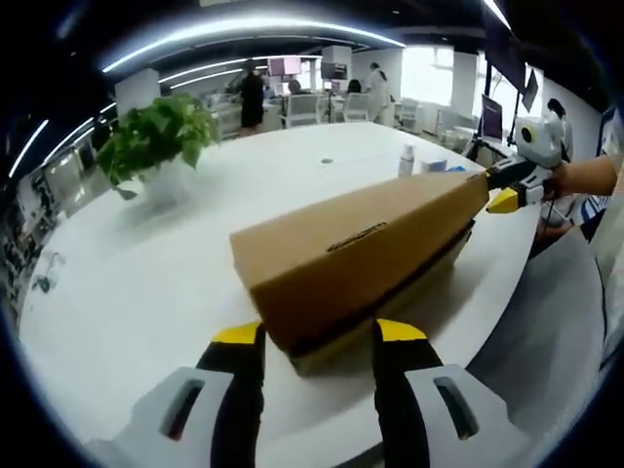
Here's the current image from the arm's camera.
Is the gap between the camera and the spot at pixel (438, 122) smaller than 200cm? No
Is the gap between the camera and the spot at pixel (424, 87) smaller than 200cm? No
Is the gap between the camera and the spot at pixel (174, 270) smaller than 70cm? Yes
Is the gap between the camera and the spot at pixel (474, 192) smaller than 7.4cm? No
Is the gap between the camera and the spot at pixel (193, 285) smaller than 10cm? No
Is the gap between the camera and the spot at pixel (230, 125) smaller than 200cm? No
